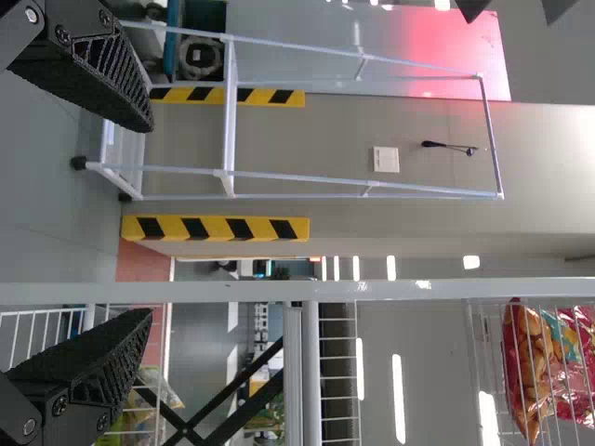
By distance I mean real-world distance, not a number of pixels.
**Question:** Next, the distance between the point at 360,115 and the point at 287,132. Use a full sentence.
**Answer:** In the real scene, the point at 360,115 and the point at 287,132 are separated by 0.35 meters, point to point.

**Question:** Tell me how far into the scene the point at 174,208 sits, measured from the camera. Use a full sentence.
**Answer:** The point at 174,208 lies at roughly 1.55 meters from the camera.

**Question:** Find the distance between the point at 360,115 and the camera. Use a full sentence.
**Answer:** Seen from the camera, the point at 360,115 lies at a depth of 1.71 meters.

**Question:** How far from the camera would you say the point at 152,192 is? Use a full sentence.
**Answer:** The point at 152,192 appears at a camera distance of 1.55 meters.

**Question:** distance camera the point at 541,172
Use a full sentence.
**Answer:** The camera sees the point at 541,172 at a depth of 1.71 meters.

**Question:** Work out how far the point at 287,132 is from the camera's viewpoint. Use a full sentence.
**Answer:** The range from the camera to the point at 287,132 is 1.67 meters.

**Question:** Give me the depth of the point at 219,124. Use a full sentence.
**Answer:** From where the picture was taken, the point at 219,124 is about 1.65 meters away.

